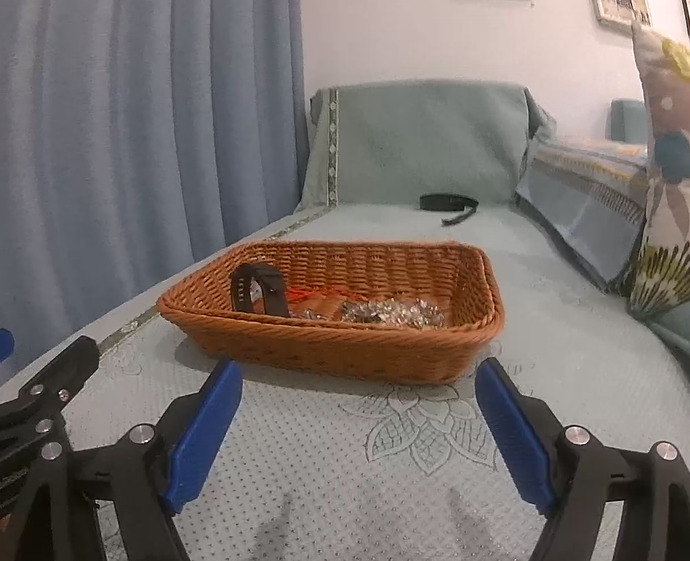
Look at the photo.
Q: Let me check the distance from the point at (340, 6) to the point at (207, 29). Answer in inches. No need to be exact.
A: I'd say 29 in.
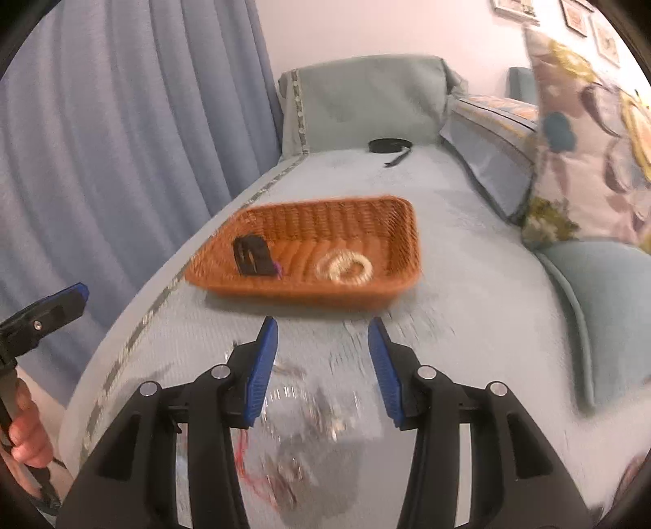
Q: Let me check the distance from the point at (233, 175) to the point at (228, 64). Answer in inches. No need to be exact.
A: I'd say 18 in.
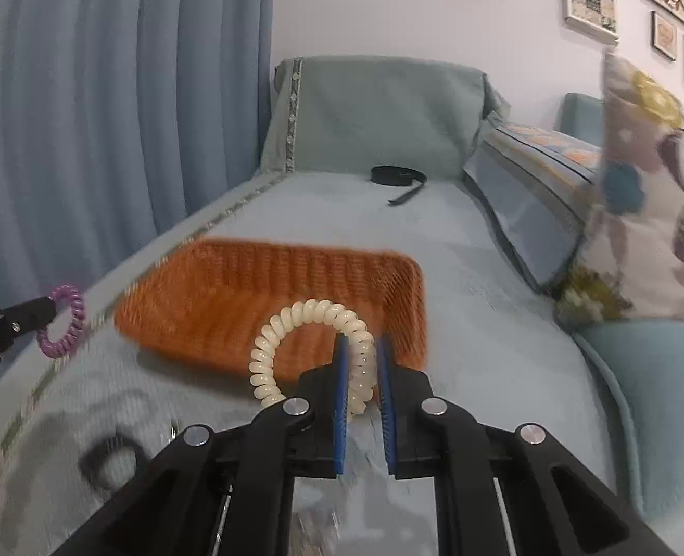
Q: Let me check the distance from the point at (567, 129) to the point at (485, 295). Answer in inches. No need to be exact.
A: I'd say 43 in.
